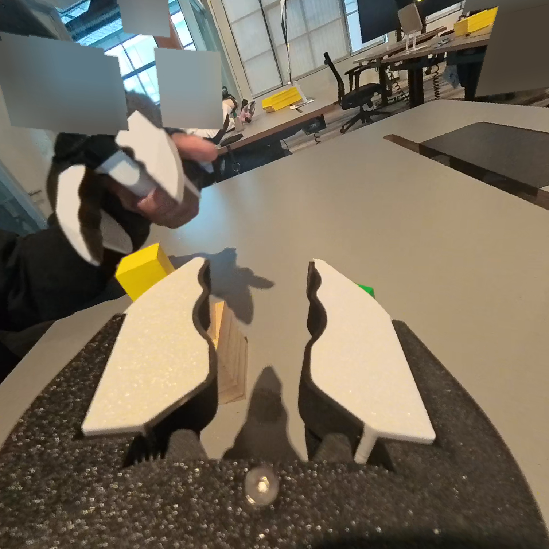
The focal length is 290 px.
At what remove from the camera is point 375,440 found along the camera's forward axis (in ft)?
0.20

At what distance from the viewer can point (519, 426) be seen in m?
0.14

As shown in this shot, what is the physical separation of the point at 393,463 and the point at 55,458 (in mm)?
64

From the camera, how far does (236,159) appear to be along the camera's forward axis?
1.87m

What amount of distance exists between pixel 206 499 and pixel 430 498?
0.04 meters

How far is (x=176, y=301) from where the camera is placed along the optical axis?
9.4 centimetres

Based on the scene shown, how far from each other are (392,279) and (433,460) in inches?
8.43

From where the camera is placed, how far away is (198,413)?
0.07 metres

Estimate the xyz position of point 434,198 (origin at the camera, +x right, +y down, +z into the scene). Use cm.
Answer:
(17.9, -8.5, 34.3)

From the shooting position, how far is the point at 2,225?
2.05m

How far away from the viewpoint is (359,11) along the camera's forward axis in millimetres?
4942

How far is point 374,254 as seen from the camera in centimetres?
29.3

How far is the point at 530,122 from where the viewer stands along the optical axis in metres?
0.43

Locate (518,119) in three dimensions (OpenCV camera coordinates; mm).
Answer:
(353, -224, 453)

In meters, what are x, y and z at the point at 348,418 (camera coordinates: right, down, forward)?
(0.016, 0.031, 0.064)

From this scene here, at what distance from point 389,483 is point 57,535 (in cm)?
5.2

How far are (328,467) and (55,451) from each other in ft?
0.17
